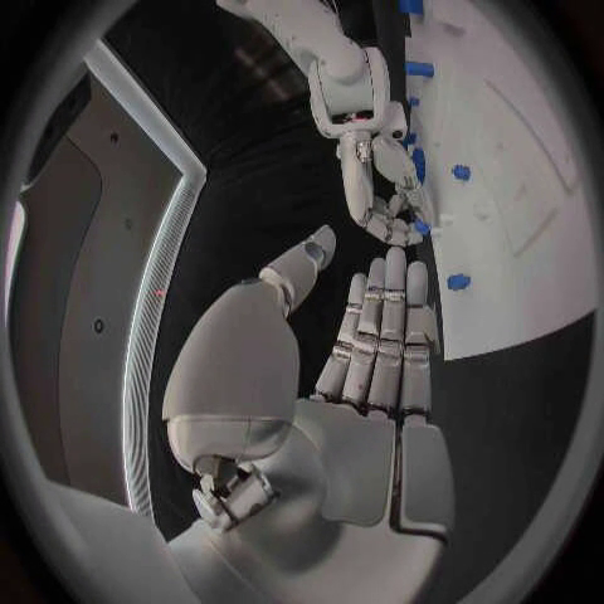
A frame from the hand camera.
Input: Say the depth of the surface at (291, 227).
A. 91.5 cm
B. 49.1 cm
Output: A
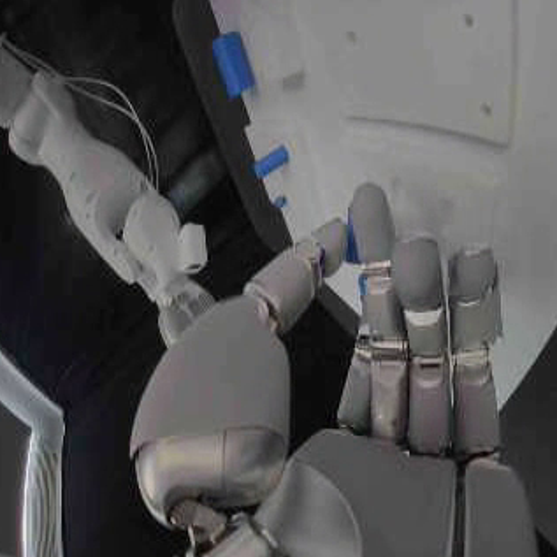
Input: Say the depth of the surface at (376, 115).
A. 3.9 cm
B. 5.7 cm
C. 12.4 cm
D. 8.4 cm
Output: C
